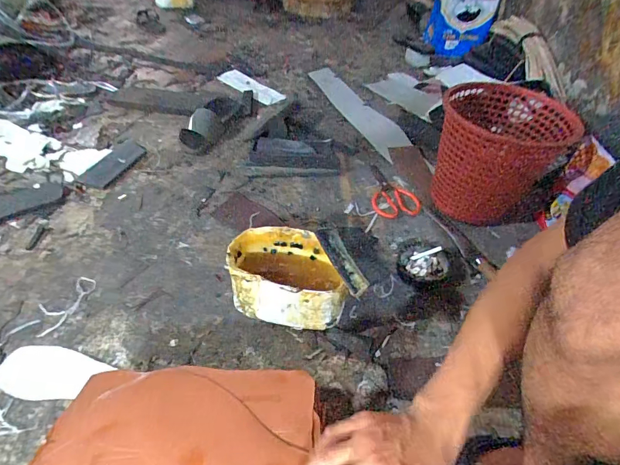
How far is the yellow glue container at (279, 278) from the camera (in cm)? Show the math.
Edge pixels: (231, 287), (347, 287)
Physical span ≈ 19.8 cm
Apparent span = 347 - 231 = 116 px
Focal length ≈ 370 px
Distance from the camera = focal length · physical span / apparent span = 370 · 19.8 / 116 = 63.2 cm
